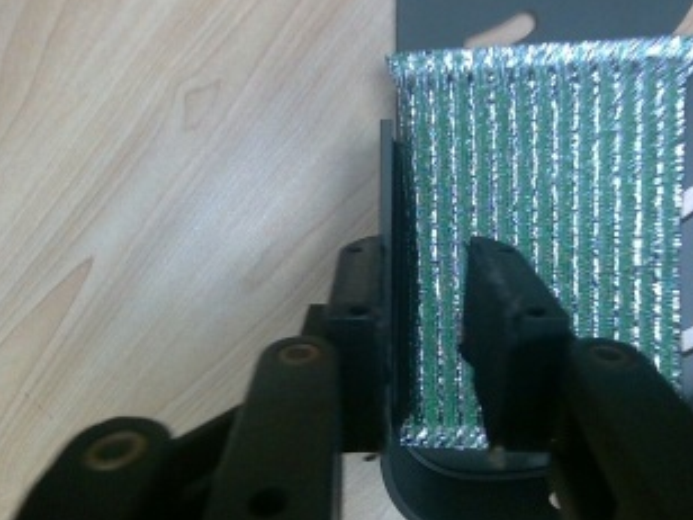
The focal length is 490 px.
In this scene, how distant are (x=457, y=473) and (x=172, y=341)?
11.8 cm

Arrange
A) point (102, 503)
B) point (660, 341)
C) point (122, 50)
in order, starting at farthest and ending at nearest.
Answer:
point (122, 50) → point (660, 341) → point (102, 503)

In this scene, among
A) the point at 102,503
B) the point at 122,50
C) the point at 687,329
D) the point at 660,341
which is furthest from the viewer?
the point at 122,50

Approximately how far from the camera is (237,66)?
17.9cm

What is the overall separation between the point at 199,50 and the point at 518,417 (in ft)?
0.55

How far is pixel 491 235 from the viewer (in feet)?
0.41

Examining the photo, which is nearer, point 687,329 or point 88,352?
point 687,329

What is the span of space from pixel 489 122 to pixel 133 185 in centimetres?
13.5

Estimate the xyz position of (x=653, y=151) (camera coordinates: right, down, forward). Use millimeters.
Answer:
(75, -26, 114)

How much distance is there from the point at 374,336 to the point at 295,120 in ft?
0.39

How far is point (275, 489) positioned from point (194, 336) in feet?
0.49

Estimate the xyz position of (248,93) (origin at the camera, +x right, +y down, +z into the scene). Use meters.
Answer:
(-0.035, -0.061, 0.179)

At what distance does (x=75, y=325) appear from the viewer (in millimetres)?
200

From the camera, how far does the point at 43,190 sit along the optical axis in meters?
0.20

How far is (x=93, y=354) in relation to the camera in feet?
0.65

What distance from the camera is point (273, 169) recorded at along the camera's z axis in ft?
0.59

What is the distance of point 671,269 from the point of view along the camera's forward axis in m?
0.12

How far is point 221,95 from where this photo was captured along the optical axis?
181 mm

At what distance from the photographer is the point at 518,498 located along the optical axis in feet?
0.51

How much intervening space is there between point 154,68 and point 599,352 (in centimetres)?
17.9

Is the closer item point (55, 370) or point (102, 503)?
point (102, 503)

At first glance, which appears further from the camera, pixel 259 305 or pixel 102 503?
pixel 259 305

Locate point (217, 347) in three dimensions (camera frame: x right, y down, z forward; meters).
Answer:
(-0.049, 0.034, 0.190)
